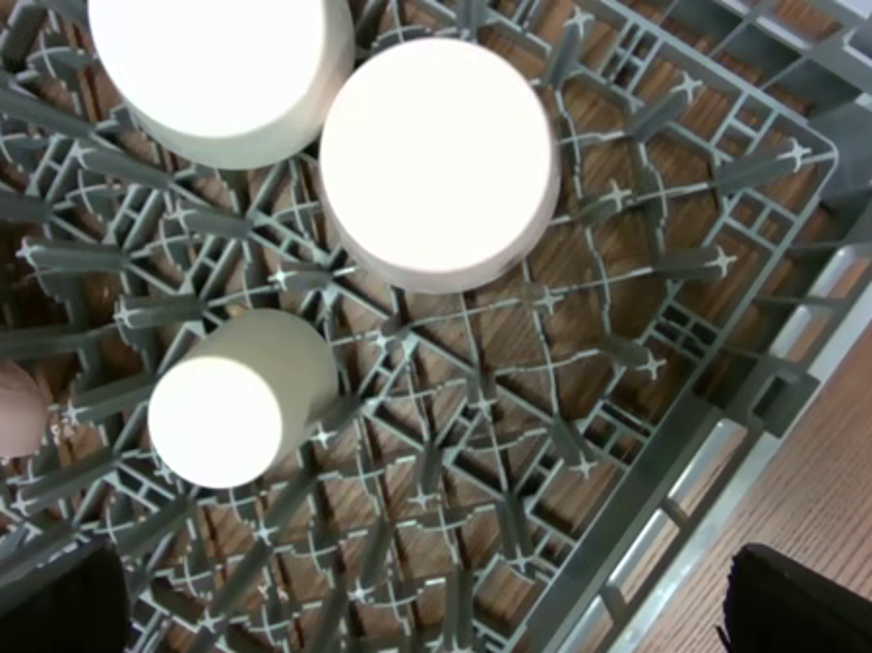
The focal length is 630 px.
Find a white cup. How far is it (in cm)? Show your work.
Pixel: (243, 396)
Opposite edges: (195, 347), (290, 451)
Span in the image = √((290 − 195)² + (451 − 347)²) = 141 px
Physical span ≈ 6.0 cm
Distance from the camera = focal length × physical span / span in the image = 630 × 6.0 / 141 = 26.8 cm
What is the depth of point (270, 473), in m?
0.369
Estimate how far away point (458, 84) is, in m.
0.258
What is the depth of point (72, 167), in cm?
35.4
